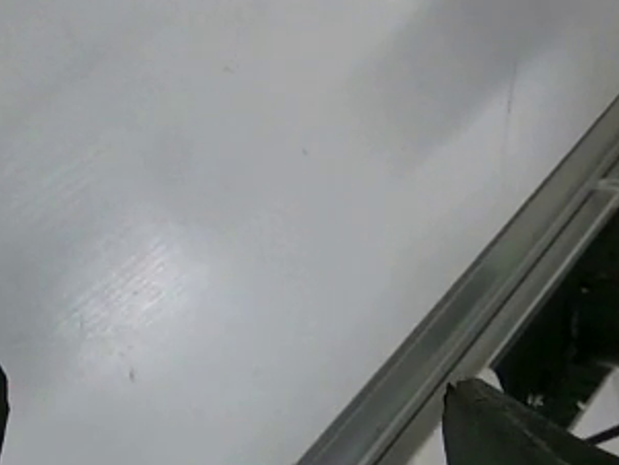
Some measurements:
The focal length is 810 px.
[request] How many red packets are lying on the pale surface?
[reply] There are no red packets on it.
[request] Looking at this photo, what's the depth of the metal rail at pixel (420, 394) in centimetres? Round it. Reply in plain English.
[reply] In camera coordinates, the metal rail at pixel (420, 394) has a depth of 50 centimetres.
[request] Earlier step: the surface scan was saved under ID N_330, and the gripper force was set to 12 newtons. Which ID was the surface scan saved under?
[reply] The surface scan was saved under ID N_330.
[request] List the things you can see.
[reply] Pale flat surface, metal edging, dark gripper parts, dark clutter
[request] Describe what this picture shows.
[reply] A wrist camera looks down at a mostly empty, scuffed pale surface with a metal edge running diagonally along its right side and dark clutter beyond it.
